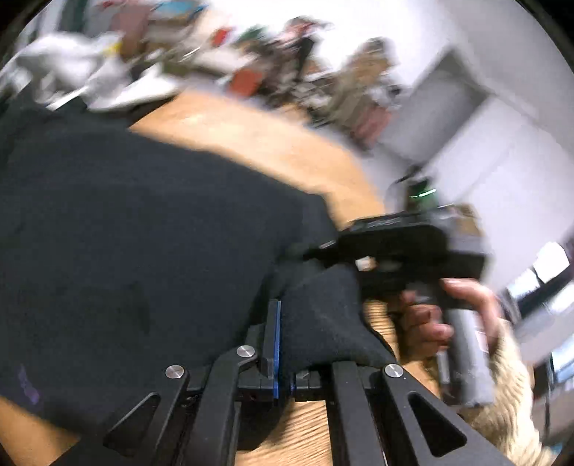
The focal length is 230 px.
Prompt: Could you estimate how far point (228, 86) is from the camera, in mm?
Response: Approximately 1661 mm

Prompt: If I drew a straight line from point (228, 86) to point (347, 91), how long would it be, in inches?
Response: Approximately 51.4 in

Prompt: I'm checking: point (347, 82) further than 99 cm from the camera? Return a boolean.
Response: True

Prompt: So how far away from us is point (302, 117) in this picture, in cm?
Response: Approximately 204.3 cm

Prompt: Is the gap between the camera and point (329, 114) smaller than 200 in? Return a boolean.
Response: True

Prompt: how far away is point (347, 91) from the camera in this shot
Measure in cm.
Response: Approximately 212.8 cm

